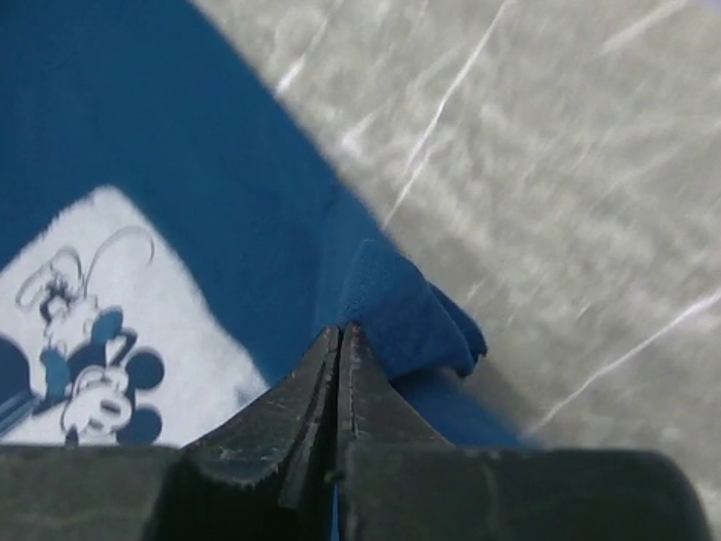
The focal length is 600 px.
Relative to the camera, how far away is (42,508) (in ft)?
0.105

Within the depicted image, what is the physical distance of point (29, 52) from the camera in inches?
16.74

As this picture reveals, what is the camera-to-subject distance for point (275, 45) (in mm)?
395

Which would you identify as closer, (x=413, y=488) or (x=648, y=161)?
(x=413, y=488)

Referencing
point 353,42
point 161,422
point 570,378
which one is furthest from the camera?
point 353,42

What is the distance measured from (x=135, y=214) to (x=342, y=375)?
310 mm

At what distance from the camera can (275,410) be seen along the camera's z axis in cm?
9.3

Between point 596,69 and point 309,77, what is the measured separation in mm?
175

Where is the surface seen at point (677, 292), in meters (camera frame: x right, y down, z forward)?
(0.166, 0.012, 0.312)

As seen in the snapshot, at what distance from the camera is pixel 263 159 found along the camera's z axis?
0.368m

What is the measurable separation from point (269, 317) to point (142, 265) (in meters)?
0.091

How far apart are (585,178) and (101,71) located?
0.325 m

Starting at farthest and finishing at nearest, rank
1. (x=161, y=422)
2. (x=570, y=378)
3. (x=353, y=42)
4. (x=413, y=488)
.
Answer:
1. (x=353, y=42)
2. (x=161, y=422)
3. (x=570, y=378)
4. (x=413, y=488)

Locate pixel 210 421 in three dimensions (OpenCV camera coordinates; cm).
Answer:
(-8.5, 8.5, 34.1)

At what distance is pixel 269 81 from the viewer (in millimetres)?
389

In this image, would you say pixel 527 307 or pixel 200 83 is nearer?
pixel 527 307

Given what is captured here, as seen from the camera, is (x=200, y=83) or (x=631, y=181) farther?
(x=200, y=83)

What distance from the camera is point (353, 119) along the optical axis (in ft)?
1.218

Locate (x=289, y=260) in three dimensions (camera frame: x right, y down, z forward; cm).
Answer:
(-4.1, -0.6, 35.1)

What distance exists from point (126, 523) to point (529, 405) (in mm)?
305

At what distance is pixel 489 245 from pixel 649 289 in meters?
0.087

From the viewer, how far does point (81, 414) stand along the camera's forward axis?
1.171 ft

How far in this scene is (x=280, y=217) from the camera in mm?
355
